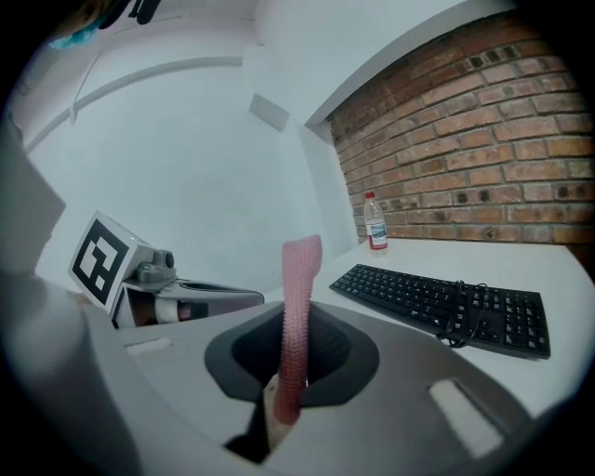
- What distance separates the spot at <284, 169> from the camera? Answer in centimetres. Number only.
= 68.0
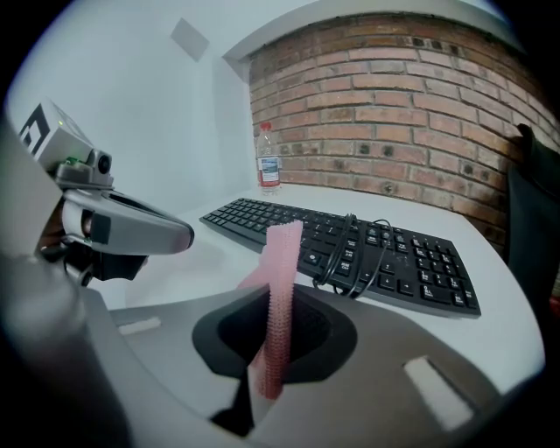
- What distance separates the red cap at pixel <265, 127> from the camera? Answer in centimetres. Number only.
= 34.0
